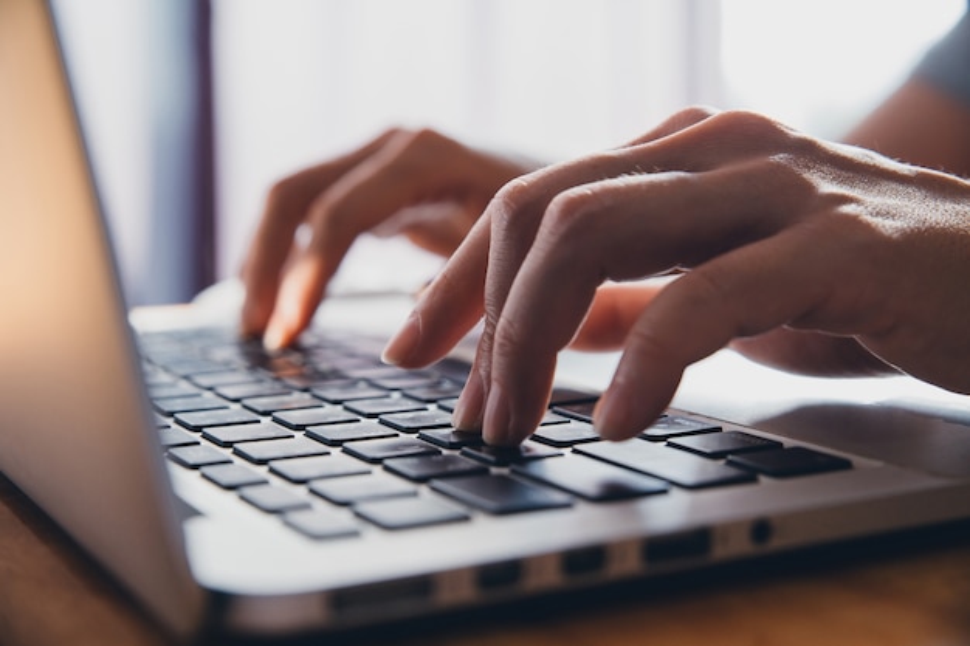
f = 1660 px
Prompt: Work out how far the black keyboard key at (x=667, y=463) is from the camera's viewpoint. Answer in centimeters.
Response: 36.4 centimetres

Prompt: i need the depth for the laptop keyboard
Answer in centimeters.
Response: 39.4 centimetres

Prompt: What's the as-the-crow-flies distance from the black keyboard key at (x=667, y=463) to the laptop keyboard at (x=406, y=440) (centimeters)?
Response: 6.6 centimetres

